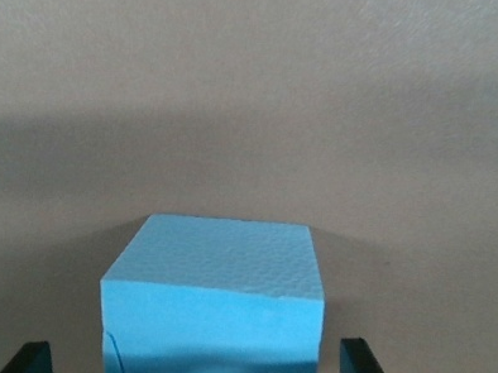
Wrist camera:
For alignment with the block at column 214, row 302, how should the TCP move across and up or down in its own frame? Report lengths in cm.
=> Jog 0.7 cm right and 3.1 cm up.
